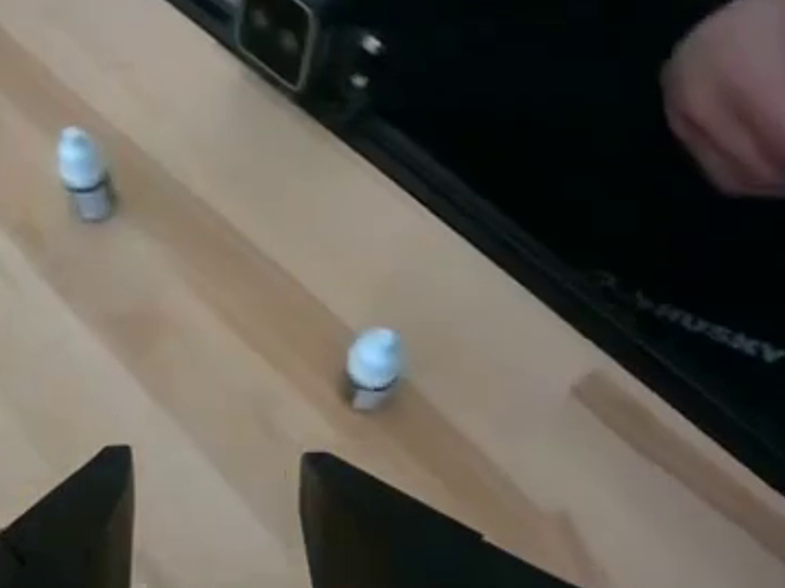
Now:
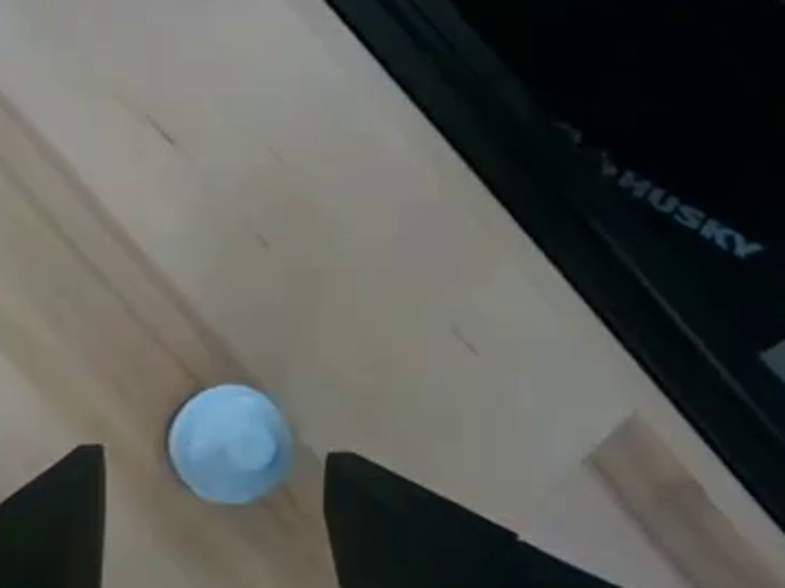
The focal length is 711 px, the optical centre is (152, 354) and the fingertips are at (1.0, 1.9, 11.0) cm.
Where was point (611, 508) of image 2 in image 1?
[591, 416]
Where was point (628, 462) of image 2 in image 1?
[596, 392]
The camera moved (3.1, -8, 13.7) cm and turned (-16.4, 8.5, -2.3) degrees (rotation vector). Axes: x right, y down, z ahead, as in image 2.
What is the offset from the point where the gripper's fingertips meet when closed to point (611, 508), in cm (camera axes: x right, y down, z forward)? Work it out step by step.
Match in image 1: (591, 416)
Lens distortion: small
Without the rotation = (591, 416) rotated by (16.4, -8.5, 2.3) degrees = (462, 228)
Shift in y = 228 − 508 = -280 px
Pixels from centre = 228 − 354 = -126 px
Depth = (focal length × move down − pixels from centre × move ahead) ÷ shift = (711 × (-8) − (-126) × 13.7) ÷ (-280) = (-5688 − (-1726.2)) ÷ (-280) = -3961.8 ÷ (-280) = 14.1 cm
Right of the camera = (x − centre x) × depth ÷ focal length = (611 − 152) × 14.1 ÷ 711 = 9.1 cm
Down from the camera = (y − centre y) × depth ÷ focal length = (508 − 354) × 14.1 ÷ 711 = 3.1 cm
From the fingertips = (right, down, depth) − fingertips = (9.1, 3.1, 14.1) − (1.0, 1.9, 11.0) = (8.1, 1.2, 3.1) cm
Would closing now pinch that exact spot? no
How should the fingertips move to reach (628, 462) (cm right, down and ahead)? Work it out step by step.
Match in image 1: (596, 392)
Lens distortion: small
Without the rotation = (596, 392) rotated by (16.4, -8.5, 2.3) degrees = (470, 205)
Shift in y = 205 − 462 = -257 px
Pixels from centre = 205 − 354 = -149 px
Depth = (focal length × move down − pixels from centre × move ahead) ÷ shift = (711 × (-8) − (-149) × 13.7) ÷ (-257) = (-5688 − (-2041.3)) ÷ (-257) = -3646.7 ÷ (-257) = 14.2 cm
Right of the camera = (x − centre x) × depth ÷ focal length = (628 − 152) × 14.2 ÷ 711 = 9.5 cm
Down from the camera = (y − centre y) × depth ÷ focal length = (462 − 354) × 14.2 ÷ 711 = 2.2 cm
From the fingertips = (right, down, depth) − fingertips = (9.5, 2.2, 14.2) − (1.0, 1.9, 11.0) = (8.5, 0.3, 3.2) cm
Would closing now pinch that exact spot? no
